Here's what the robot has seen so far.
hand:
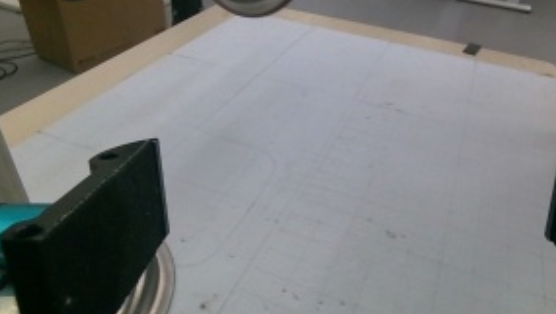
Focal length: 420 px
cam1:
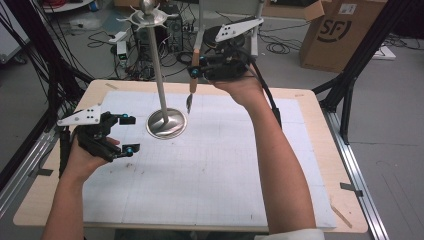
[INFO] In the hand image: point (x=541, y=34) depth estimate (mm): 2547
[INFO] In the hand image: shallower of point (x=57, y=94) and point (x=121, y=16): point (x=57, y=94)
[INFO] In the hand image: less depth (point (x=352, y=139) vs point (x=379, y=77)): point (x=352, y=139)
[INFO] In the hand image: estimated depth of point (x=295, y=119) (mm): 451
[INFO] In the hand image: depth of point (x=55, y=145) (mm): 407
